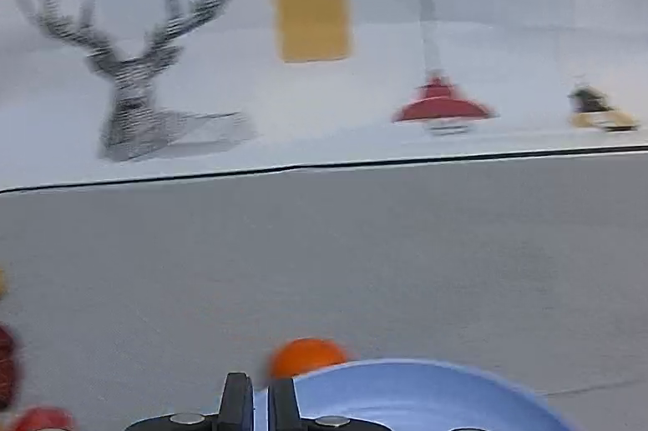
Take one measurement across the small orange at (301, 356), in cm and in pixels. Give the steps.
Real size ≈ 3.7 cm
Edges: (267, 366), (339, 346)
Size in pixels = √((339 - 267)² + (366 - 346)²) = 75 px
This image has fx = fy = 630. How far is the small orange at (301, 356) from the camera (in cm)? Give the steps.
Distance from the camera = focal length × real size / size in pixels = 630 × 3.7 / 75 = 31.1 cm
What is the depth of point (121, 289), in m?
0.376
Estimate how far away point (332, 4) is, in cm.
50.4
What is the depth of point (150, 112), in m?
0.514
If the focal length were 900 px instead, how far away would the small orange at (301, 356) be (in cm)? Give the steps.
Distance from the camera = focal length × real size / size in pixels = 900 × 3.7 / 75 = 44.4 cm
